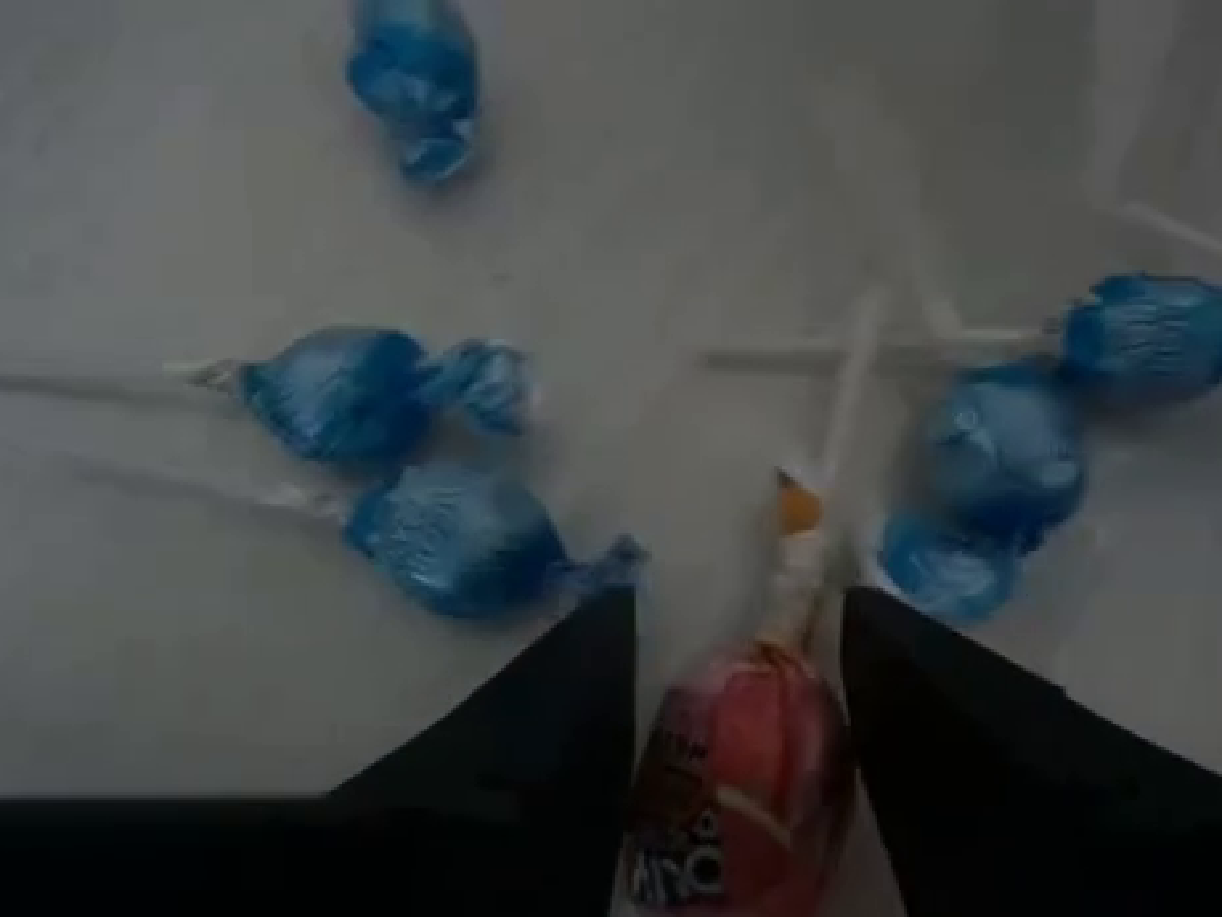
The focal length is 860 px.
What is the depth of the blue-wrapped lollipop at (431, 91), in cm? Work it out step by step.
Real span ~ 1.9 cm
Endpoints: (353, 91), (478, 91)
Apparent span = 478 - 353 = 125 px
Distance = focal length * real span / apparent span = 860 * 1.9 / 125 = 13.1 cm
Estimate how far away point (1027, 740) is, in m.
0.067
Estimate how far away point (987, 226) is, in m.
0.143
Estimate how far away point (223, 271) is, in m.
0.136
